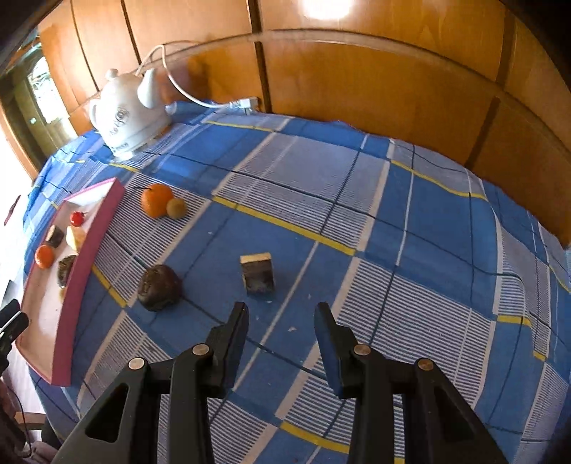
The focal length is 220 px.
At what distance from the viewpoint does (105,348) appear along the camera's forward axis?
15.3cm

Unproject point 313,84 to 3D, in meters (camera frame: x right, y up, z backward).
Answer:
(0.055, 0.277, -0.288)

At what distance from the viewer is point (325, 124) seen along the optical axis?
0.307 meters

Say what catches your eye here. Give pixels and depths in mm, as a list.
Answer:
- blue checked tablecloth (392, 199): 221 mm
- dark cut block (257, 272): 160 mm
- small tan fruit (175, 207): 220 mm
- dark round fruit (159, 288): 165 mm

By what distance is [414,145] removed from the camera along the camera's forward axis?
0.898ft

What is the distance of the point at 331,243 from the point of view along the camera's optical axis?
0.659 ft

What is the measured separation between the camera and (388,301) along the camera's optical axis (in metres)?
0.167

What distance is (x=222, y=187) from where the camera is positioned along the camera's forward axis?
0.826 ft

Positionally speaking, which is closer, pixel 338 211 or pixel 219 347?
pixel 219 347

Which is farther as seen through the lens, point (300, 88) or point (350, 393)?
point (300, 88)

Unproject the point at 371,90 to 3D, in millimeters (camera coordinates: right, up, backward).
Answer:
(140, 246, -253)

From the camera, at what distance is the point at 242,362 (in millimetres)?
152

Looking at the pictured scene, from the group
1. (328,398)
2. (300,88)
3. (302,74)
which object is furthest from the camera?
(300,88)

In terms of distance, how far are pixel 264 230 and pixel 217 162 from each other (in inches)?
5.51

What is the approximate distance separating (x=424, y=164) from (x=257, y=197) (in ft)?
0.797

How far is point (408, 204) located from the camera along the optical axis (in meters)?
0.216

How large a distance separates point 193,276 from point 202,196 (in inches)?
4.08

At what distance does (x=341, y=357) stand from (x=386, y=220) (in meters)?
0.175
